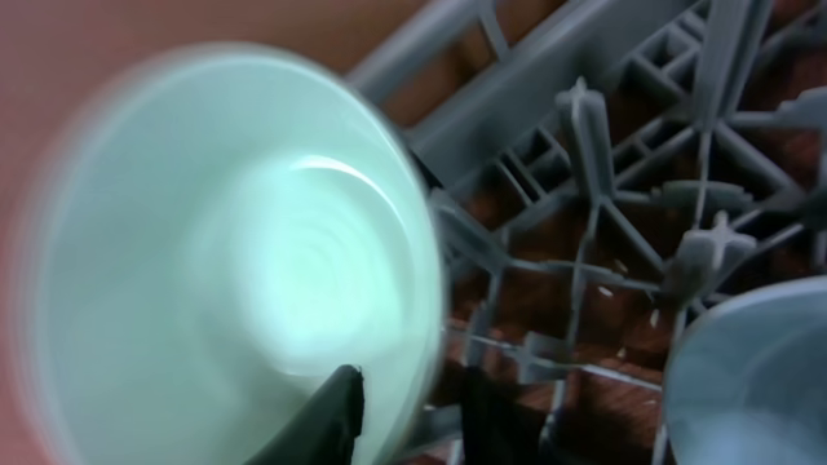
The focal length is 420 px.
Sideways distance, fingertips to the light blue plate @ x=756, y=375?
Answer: 7.5 centimetres right
